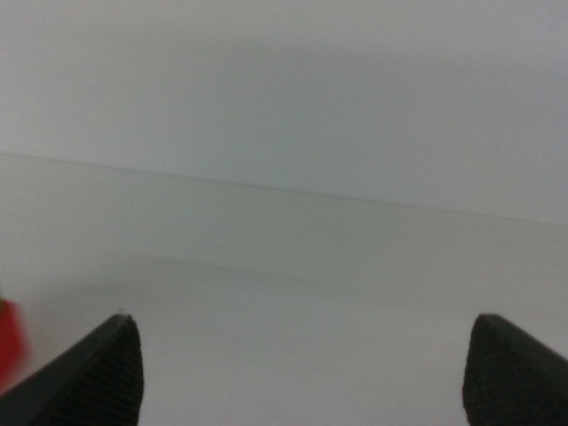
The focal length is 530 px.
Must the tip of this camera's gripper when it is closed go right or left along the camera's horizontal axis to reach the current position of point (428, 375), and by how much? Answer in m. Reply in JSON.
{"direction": "right", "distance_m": 0.104}

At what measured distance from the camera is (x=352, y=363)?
40.8 cm

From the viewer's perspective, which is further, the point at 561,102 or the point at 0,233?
the point at 561,102

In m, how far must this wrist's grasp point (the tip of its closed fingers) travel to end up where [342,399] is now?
0.28

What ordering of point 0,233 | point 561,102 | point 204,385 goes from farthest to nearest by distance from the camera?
point 561,102 → point 0,233 → point 204,385

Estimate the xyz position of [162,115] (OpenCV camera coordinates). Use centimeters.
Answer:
(-14.3, -11.5, 62.9)

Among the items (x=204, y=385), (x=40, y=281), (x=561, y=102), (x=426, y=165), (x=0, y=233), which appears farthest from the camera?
(x=426, y=165)

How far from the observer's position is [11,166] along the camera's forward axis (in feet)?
2.00

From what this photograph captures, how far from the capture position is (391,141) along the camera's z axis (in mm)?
602

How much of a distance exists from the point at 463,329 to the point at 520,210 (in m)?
0.23

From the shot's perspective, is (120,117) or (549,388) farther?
(120,117)

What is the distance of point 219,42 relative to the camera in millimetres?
574

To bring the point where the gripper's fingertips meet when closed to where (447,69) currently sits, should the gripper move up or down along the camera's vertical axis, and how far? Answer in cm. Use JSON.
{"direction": "up", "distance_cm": 17.9}

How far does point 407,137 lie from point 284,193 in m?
0.15

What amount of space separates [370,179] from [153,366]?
1.128 feet

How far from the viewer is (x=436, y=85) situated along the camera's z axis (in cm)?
56.3

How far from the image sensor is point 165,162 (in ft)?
2.17

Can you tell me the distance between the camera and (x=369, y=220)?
584mm

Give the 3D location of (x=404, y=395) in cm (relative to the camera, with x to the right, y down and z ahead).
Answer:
(8.6, 13.1, 38.6)

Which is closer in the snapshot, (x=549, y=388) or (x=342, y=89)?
(x=549, y=388)

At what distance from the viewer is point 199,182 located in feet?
2.02

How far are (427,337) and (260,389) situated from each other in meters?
0.15

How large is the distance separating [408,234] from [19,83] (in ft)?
1.60

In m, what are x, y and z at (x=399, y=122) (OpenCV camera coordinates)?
(0.126, -0.099, 0.589)

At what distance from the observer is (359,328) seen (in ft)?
1.45

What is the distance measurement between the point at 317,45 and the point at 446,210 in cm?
23.6

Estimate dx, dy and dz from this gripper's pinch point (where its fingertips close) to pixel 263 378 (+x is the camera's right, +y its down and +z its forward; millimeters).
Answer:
(-20, 89, 272)
